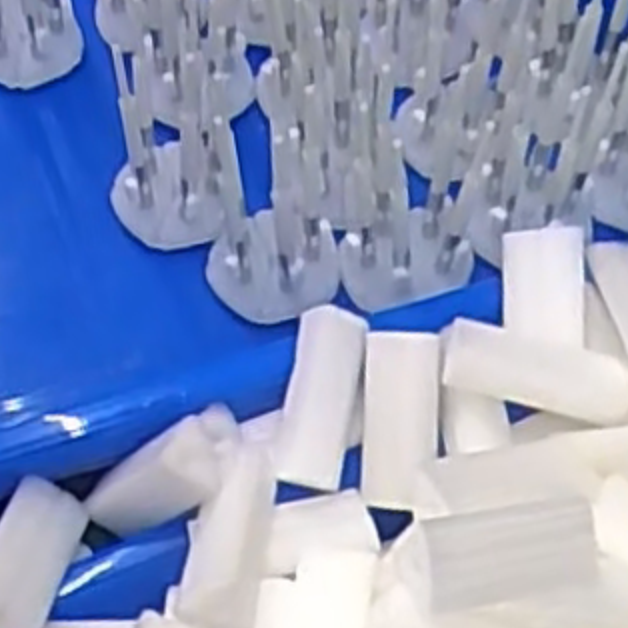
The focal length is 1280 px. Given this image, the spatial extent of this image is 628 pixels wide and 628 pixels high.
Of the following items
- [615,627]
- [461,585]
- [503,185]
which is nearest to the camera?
[461,585]

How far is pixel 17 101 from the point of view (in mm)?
434

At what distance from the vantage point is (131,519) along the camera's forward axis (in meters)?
0.329

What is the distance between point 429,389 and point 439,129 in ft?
0.340

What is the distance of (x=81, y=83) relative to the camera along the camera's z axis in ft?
1.445

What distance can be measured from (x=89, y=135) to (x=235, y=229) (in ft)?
0.269

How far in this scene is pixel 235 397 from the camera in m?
0.337

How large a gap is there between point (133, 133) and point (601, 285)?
14.0 cm

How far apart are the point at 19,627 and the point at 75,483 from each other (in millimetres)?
48

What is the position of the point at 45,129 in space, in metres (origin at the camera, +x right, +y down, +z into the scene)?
(-0.091, -0.062, 0.429)

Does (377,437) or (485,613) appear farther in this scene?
(377,437)

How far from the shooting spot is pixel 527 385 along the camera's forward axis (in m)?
0.329

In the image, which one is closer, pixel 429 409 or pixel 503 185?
pixel 429 409

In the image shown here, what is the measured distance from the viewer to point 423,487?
30.7 cm

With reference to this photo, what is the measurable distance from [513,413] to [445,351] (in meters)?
0.032

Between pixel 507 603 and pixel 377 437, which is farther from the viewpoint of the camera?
pixel 377 437

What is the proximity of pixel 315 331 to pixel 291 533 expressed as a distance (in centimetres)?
5.3

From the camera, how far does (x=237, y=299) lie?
37.8cm

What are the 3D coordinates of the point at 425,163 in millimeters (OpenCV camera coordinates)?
(35, -47, 409)

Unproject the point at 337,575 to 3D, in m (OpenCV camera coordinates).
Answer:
(0.005, 0.062, 0.304)

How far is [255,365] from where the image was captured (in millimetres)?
341

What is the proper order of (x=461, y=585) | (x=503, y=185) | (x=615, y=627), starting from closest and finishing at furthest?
(x=461, y=585) → (x=615, y=627) → (x=503, y=185)

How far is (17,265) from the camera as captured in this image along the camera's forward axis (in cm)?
39.4
